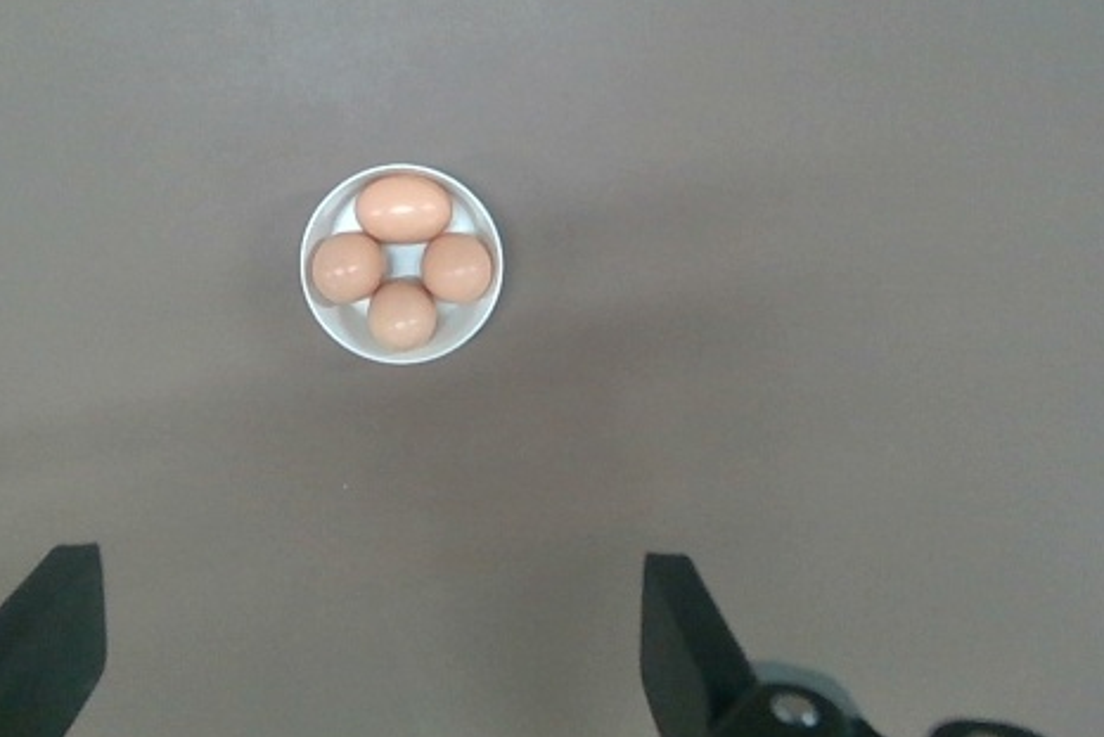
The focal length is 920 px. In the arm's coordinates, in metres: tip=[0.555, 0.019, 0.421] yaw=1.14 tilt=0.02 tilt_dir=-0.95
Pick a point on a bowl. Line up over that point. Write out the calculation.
Bowl: at (401, 266)
Going straight down, the gripper lands at: (424, 251)
Offset right in the picture ≈ -0.015 m
Offset up in the picture ≈ -0.013 m
Picture right, in the arm's axes = (cos(yaw), sin(yaw)) = (cos(1.14), sin(1.14)) = (0.418, 0.909)
Picture up, in the arm's axes = (-sin(yaw), cos(yaw)) = (-0.909, 0.418)
Move = offset right × picture right + offset up × picture up = -0.015 × (0.418, 0.909) + (-0.013) × (-0.909, 0.418) = (0.006, -0.019) m
Goal = tip + move = (0.555, 0.019) + (0.006, -0.019) = (0.561, 0.000) m
Distance to move = √(0.006² + (-0.019)²) = 0.01992 m
Lined up before the move (within 0.02 m)? 0.01992 < 0.02, so yes
